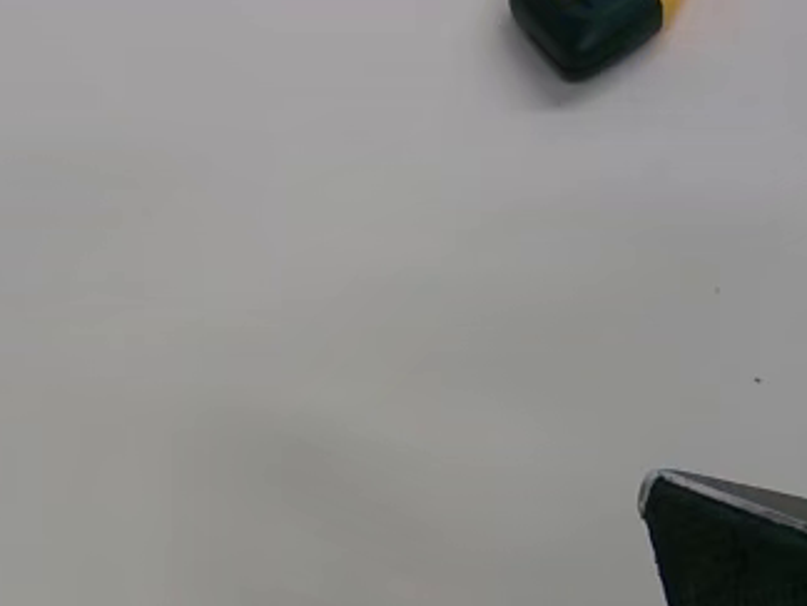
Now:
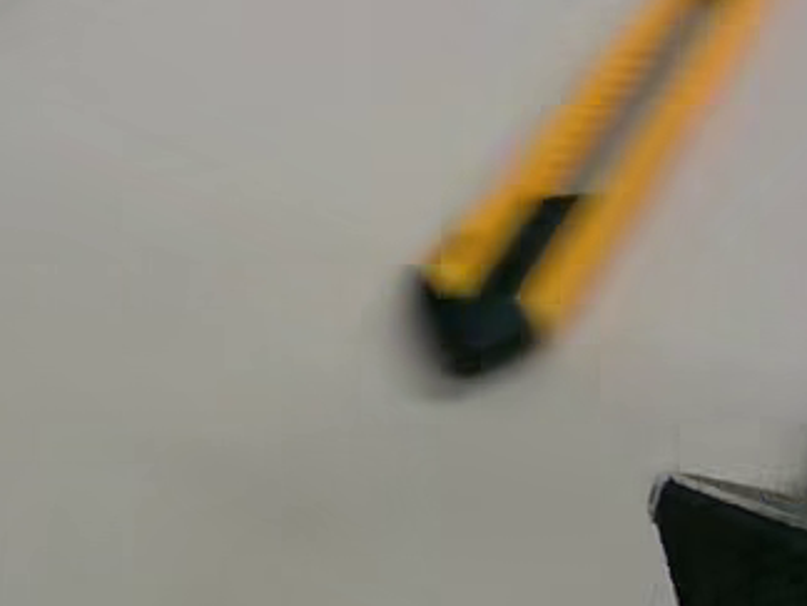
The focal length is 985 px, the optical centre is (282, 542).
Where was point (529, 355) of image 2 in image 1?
[645, 37]
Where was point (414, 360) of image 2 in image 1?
[523, 69]
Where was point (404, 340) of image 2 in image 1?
[509, 53]
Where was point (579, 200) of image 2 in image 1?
out of view
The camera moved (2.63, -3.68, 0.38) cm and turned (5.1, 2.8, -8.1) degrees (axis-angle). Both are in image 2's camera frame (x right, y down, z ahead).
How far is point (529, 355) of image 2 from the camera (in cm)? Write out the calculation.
Same point in image 1: (645, 37)
Lens distortion: small
With the camera's turn undone = (645, 37) rotated by (-5.1, -2.8, 8.1) degrees = (636, 199)
Disparity in y = 199 - 355 = -156 px
Pixels from centre = 199 - 542 = -343 px
Depth = (focal length · move down - pixels from centre · move ahead) / disparity = (985 · (-3.68) - (-343) · 0.38) / (-156) = (-3624.8 - (-130.34)) / (-156) = -3494.46 / (-156) = 22.4 cm
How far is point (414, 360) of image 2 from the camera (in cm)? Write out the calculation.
Same point in image 1: (523, 69)
Lens distortion: small
With the camera's turn undone = (523, 69) rotated by (-5.1, -2.8, 8.1) degrees = (520, 210)
Disparity in y = 210 - 360 = -150 px
Pixels from centre = 210 - 542 = -332 px
Depth = (focal length · move down - pixels from centre · move ahead) / disparity = (985 · (-3.68) - (-332) · 0.38) / (-150) = (-3624.8 - (-126.16)) / (-150) = -3498.64 / (-150) = 23.3 cm
